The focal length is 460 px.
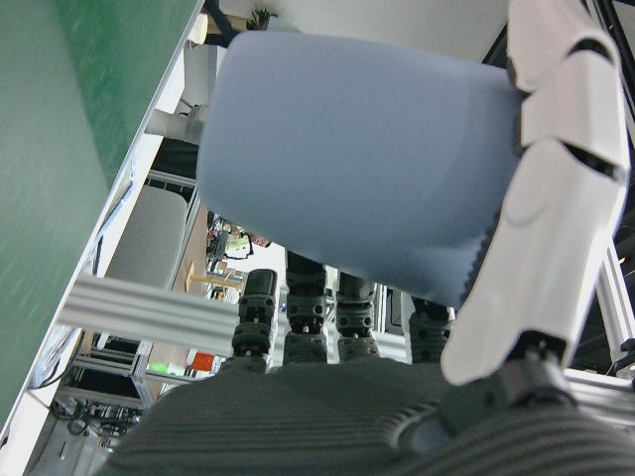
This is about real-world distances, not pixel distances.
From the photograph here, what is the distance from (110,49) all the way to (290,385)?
330 mm

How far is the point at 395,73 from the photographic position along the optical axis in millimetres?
127

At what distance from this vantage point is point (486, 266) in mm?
88

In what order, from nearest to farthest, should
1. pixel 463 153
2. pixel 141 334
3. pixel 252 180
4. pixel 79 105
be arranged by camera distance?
1. pixel 463 153
2. pixel 252 180
3. pixel 79 105
4. pixel 141 334

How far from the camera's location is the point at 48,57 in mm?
265

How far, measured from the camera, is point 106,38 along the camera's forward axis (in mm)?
332

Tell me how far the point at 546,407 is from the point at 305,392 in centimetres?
5.0

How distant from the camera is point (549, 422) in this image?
68 millimetres

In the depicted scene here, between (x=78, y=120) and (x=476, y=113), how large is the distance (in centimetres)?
29.4

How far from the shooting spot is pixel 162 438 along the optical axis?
9.2 cm

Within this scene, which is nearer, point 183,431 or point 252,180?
point 183,431

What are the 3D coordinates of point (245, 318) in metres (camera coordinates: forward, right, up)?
(0.207, -0.033, -0.035)

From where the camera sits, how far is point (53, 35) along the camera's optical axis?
0.264 m

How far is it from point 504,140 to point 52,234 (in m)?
0.310

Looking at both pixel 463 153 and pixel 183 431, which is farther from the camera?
pixel 463 153

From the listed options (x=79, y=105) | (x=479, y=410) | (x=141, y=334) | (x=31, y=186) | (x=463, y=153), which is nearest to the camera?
(x=479, y=410)

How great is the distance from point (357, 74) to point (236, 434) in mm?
96

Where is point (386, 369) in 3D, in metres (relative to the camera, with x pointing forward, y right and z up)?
(0.110, 0.016, -0.031)

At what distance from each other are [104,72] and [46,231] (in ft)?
0.411

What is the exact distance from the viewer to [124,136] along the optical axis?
16.28 inches

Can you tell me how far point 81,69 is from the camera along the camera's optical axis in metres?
0.308

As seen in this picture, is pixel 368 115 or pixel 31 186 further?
pixel 31 186

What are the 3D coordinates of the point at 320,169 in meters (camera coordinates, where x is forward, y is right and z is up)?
(0.130, 0.000, 0.020)
